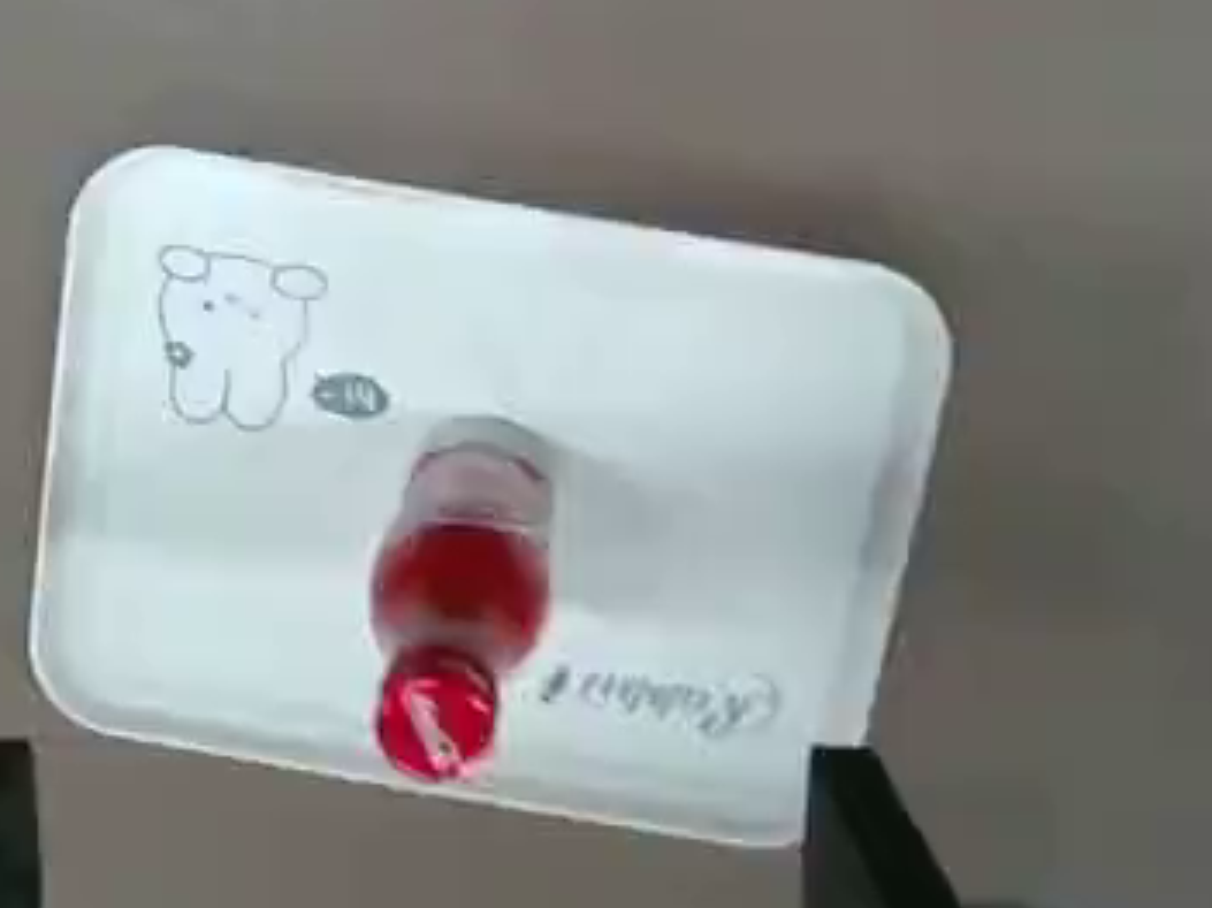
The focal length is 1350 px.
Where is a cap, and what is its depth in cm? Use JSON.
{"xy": [436, 695], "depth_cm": 30.5}
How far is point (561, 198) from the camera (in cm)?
46.5
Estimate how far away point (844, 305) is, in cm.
46.4
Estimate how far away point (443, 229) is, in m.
0.47
